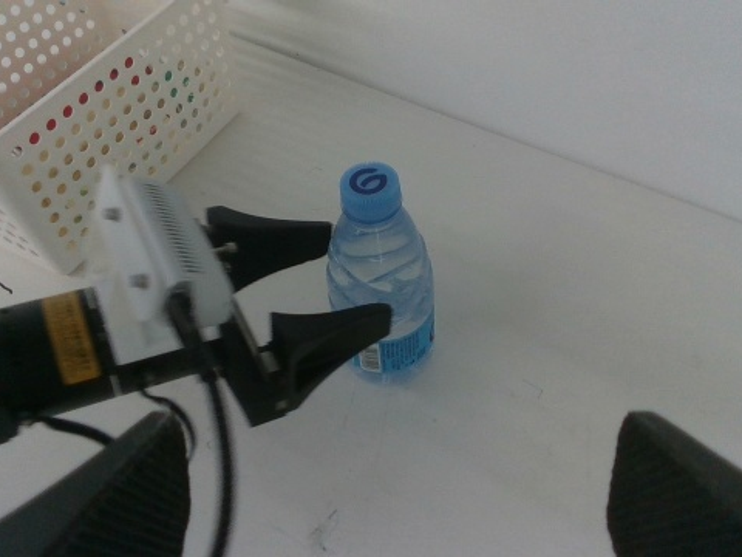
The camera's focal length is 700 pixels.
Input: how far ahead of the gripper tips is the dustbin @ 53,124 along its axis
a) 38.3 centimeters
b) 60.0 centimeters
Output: a
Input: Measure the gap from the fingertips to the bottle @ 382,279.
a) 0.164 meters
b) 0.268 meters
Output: b
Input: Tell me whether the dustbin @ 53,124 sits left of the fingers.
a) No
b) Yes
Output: b
